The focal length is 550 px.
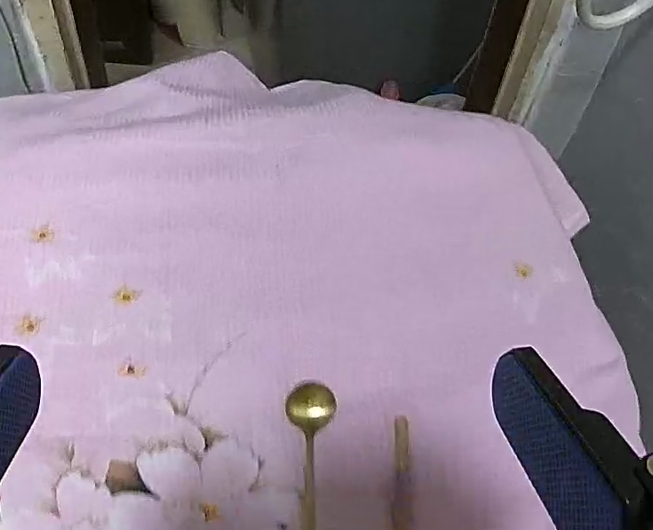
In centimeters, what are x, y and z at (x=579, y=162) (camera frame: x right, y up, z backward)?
(45.7, 16.9, -89.4)

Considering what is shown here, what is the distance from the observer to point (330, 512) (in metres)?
0.282

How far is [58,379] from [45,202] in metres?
0.128

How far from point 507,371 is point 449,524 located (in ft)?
0.713

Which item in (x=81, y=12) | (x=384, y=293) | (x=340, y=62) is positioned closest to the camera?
(x=384, y=293)

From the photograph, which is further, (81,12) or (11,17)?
(81,12)

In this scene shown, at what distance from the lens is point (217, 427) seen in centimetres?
30.0

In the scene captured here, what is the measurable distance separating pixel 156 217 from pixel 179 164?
0.150 feet

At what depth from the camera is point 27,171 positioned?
354mm

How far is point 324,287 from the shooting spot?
35.0cm

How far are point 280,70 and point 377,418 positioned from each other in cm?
96.1

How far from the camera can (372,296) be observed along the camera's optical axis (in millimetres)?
352

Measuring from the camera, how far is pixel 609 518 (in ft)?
0.227

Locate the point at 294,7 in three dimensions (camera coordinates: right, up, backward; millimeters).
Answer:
(-55, 497, -977)

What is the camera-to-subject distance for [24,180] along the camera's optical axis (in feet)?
1.146

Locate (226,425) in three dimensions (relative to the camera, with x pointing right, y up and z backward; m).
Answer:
(-0.055, -0.093, -0.301)

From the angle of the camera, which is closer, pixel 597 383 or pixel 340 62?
pixel 597 383

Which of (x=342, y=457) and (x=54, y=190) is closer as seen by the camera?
(x=342, y=457)

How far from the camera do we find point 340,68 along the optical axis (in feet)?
3.705

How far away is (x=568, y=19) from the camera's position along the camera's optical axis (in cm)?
68.8

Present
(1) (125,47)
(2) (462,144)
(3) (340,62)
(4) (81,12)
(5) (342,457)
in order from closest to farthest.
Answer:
(5) (342,457), (2) (462,144), (4) (81,12), (3) (340,62), (1) (125,47)

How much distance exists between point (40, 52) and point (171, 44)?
3.462 feet

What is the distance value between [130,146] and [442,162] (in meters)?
0.237
